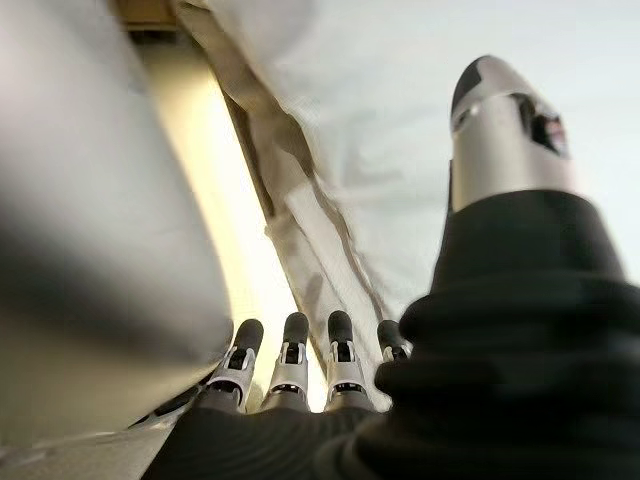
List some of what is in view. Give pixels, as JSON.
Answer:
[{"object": "hanging cloth", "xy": [330, 150]}]

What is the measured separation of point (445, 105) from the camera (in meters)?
0.281

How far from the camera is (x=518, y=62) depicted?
0.300 meters

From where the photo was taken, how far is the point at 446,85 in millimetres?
291
